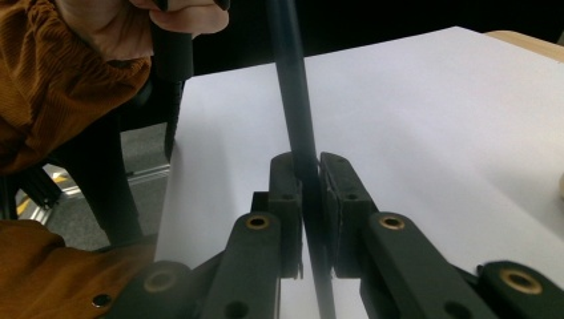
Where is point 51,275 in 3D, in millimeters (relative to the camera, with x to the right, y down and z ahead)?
(-211, 108, 263)

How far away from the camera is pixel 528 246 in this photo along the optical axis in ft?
0.626

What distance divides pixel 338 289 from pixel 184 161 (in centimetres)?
20.7

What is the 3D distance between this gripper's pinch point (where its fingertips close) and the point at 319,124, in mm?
231

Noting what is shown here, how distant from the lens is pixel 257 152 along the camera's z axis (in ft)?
1.012

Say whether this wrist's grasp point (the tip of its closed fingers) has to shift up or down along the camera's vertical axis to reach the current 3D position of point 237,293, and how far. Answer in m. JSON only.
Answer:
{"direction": "down", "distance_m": 0.017}

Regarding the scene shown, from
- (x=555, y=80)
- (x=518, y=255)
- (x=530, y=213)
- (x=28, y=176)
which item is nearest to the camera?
(x=518, y=255)

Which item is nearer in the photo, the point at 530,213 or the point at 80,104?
the point at 530,213

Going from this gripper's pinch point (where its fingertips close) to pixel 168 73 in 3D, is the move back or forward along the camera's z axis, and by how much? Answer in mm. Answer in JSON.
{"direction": "forward", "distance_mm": 79}

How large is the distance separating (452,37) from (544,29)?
0.818 metres

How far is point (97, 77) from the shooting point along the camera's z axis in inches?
8.88

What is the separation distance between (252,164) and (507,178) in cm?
22.5

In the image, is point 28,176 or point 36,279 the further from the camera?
point 28,176

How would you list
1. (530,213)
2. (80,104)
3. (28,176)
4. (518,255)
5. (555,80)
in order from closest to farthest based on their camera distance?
(518,255)
(530,213)
(80,104)
(555,80)
(28,176)

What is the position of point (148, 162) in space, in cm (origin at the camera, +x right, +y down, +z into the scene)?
(-68.3, 2.1, 147.8)

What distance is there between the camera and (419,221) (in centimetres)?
21.7

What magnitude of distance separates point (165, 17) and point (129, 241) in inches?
15.90

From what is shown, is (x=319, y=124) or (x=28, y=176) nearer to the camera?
(x=319, y=124)

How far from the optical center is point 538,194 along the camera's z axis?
0.221 meters

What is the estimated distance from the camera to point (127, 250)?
0.348m

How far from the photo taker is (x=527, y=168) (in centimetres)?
24.2

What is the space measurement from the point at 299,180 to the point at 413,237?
1.42 inches

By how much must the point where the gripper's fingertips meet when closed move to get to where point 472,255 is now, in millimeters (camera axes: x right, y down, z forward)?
(119, 58, 79)

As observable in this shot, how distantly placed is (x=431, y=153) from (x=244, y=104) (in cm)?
23.9

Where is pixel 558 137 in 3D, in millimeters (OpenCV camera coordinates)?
(256, -20, 266)

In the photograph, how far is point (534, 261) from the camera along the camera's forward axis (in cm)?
18.3

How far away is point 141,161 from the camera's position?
1.492 m
